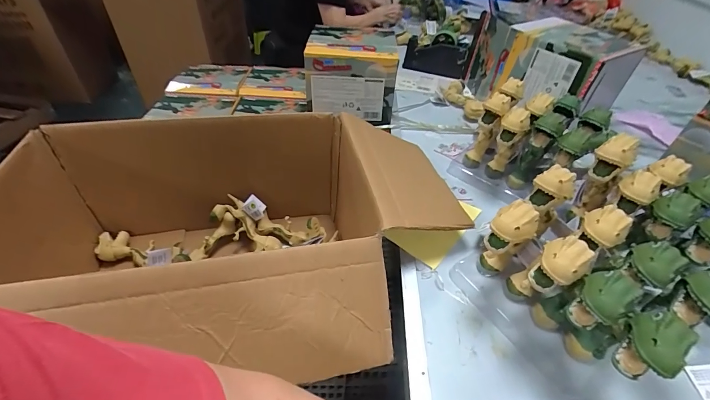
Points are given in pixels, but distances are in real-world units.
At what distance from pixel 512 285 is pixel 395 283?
35.5cm

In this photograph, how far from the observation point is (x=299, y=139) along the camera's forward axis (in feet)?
2.447

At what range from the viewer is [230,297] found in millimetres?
441

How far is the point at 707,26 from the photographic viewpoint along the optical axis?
1.453 metres

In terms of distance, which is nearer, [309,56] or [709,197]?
[709,197]

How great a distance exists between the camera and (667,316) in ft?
1.077

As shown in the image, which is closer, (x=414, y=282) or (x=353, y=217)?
(x=414, y=282)

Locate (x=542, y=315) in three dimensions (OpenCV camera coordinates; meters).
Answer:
(0.278, 0.172, 0.508)

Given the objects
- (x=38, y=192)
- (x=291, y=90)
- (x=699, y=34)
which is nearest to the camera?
(x=38, y=192)

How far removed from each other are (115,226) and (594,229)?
3.015ft

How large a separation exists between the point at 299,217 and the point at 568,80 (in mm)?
731

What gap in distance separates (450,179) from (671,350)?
1.590ft

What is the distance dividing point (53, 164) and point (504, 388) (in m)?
0.865

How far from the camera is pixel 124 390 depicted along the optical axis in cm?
19.3

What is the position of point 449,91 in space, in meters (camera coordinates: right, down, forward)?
(0.282, -0.323, 1.021)

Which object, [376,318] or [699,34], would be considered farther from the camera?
[699,34]

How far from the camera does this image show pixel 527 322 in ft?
1.657

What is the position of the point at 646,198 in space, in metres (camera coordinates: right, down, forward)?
(0.399, -0.002, 0.470)

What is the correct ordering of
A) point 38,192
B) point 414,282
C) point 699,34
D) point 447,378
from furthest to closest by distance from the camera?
point 699,34 > point 38,192 > point 414,282 > point 447,378

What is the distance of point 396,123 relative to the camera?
0.912m

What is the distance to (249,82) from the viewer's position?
3.542 feet

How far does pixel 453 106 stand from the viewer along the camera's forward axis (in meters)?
0.995

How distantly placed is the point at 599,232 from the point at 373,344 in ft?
1.043
